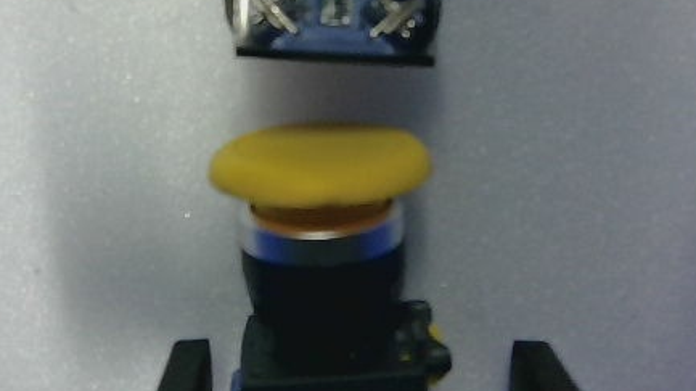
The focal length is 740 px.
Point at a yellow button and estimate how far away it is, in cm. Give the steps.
Pixel: (317, 164)
Edges: (211, 166), (429, 166)
Apparent size = 429 − 211 = 218 px
Actual size ≈ 4.2 cm
Distance = focal length × actual size / apparent size = 740 × 4.2 / 218 = 14.3 cm
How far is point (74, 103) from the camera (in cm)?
17.4
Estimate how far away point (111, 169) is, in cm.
17.6
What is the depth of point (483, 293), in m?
0.182
